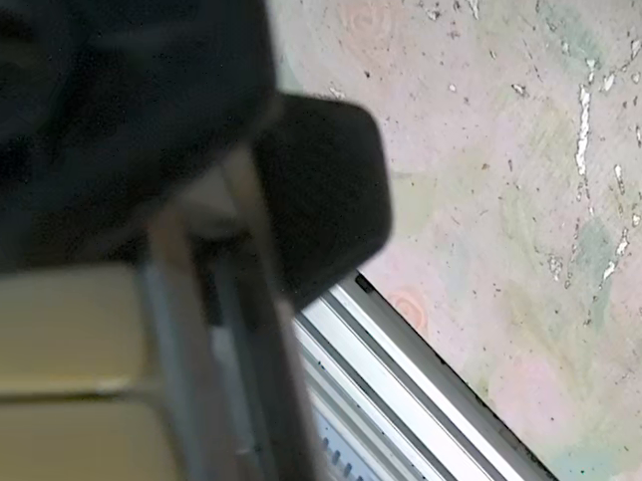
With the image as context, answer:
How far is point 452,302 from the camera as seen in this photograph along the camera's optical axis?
0.34m

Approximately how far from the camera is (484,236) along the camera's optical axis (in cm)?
31.9

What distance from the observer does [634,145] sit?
0.827 ft

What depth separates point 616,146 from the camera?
258 mm

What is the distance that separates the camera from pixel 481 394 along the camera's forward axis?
345 millimetres

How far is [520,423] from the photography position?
33.1 cm

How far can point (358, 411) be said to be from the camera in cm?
41.9

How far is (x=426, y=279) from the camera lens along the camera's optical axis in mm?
355

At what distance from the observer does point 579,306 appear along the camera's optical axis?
287mm

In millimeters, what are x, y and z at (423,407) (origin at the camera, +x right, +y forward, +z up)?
(57, 382, -89)

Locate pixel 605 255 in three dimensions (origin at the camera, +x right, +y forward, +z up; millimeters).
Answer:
(119, 272, -4)

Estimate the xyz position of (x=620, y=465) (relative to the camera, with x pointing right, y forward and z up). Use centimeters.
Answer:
(13.9, 28.9, -9.9)
